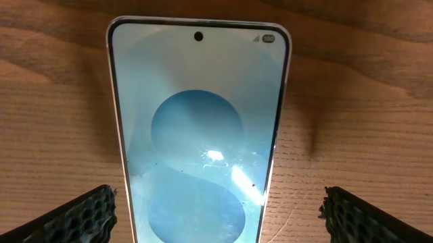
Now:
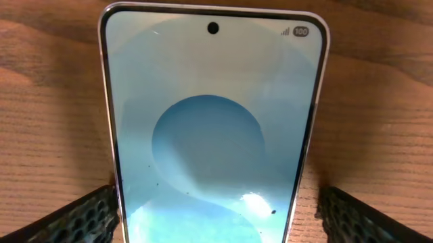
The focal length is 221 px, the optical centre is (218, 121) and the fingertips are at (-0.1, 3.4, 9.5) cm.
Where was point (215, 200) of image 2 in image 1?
[204, 176]
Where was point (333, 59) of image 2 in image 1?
[297, 60]
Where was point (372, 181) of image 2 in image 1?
[335, 159]
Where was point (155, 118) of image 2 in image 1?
[154, 109]
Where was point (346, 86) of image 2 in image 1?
[309, 81]
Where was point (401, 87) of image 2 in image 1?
[354, 82]
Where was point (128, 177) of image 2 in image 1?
[132, 158]
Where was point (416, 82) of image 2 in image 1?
[365, 77]
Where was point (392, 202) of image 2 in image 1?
[353, 178]
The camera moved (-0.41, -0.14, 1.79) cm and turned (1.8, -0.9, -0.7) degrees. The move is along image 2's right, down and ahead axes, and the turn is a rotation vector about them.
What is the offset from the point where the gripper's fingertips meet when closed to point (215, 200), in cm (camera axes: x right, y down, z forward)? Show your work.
Match in image 1: (204, 176)
Lens distortion: small
Corrected for the turn = (204, 176) rotated by (-1.8, 0.9, 0.7) degrees = (207, 183)
Parallax in y = 183 - 200 = -17 px
Pixels from centre = 183 - 121 = 62 px
Depth = (focal length · move down - pixels from centre · move ahead) / parallax = (221 · (-0.14) - 62 · 1.79) / (-17) = (-30.94 - 110.98) / (-17) = -141.92 / (-17) = 8.3 cm
Right of the camera = (x - centre x) · depth / focal length = (215 - 218) · 8.3 / 221 = -0.1 cm
Down from the camera = (y - centre y) · depth / focal length = (200 - 121) · 8.3 / 221 = 3.0 cm
Offset = (right, down, depth) - fingertips = (-0.1, 3.0, 8.3) - (-0.1, 3.4, 9.5) = (0.0, -0.4, -1.2) cm
Between the fingers? yes
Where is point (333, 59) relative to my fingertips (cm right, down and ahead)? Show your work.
Match in image 1: (297, 60)
Lens distortion: small
Corrected for the turn = (297, 60) rotated by (-1.8, 0.9, 0.7) degrees = (301, 68)
Parallax in x = 301 - 333 = -32 px
Pixels from centre = 301 - 218 = 83 px
Depth = (focal length · move right - pixels from centre · move ahead) / parallax = (221 · (-0.41) - 83 · 1.79) / (-32) = (-90.61 - 148.57) / (-32) = -239.18 / (-32) = 7.5 cm
Right of the camera = (x - centre x) · depth / focal length = (333 - 218) · 7.5 / 221 = 3.9 cm
Down from the camera = (y - centre y) · depth / focal length = (59 - 121) · 7.5 / 221 = -2.1 cm
Offset = (right, down, depth) - fingertips = (3.9, -2.1, 7.5) - (-0.1, 3.4, 9.5) = (4.0, -5.5, -2.0) cm
Between the fingers? no
